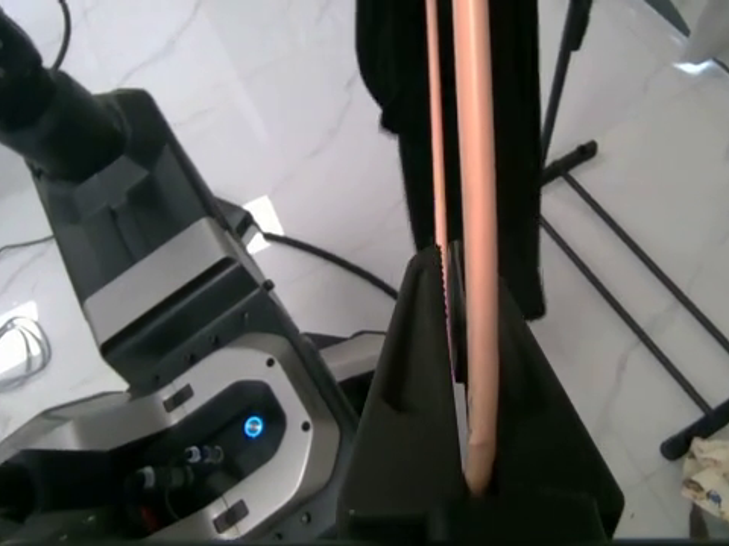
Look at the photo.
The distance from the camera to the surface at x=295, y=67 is 1.648 m.
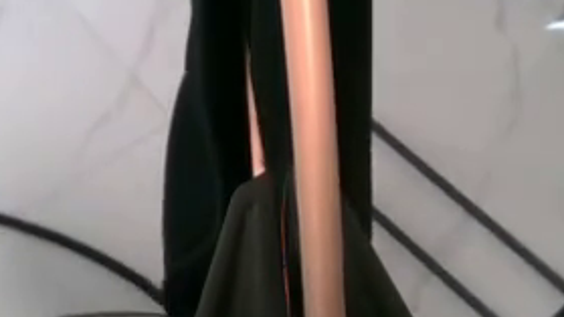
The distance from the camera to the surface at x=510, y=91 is 1.410 m.
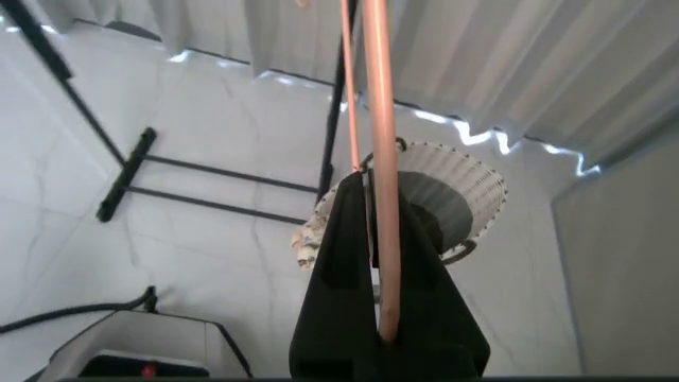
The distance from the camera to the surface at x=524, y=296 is 1.222 m.
